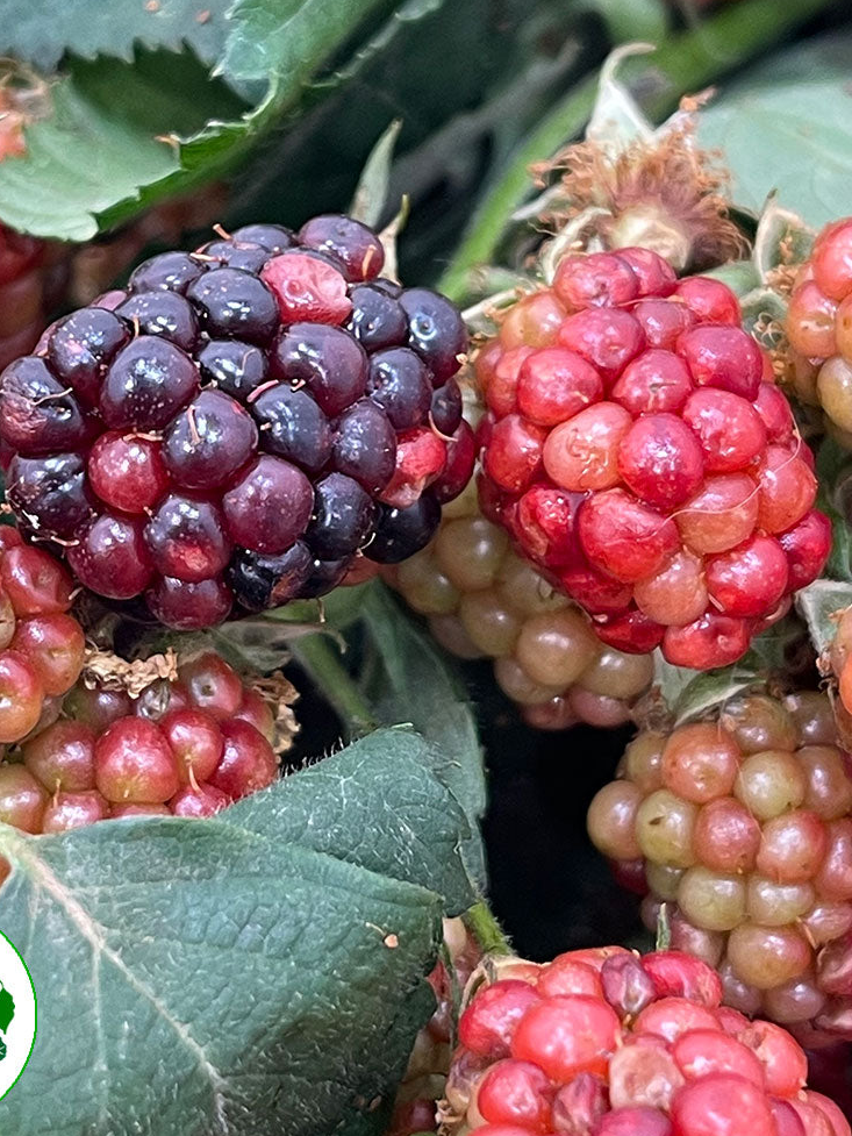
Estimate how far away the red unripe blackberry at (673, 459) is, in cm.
11.2
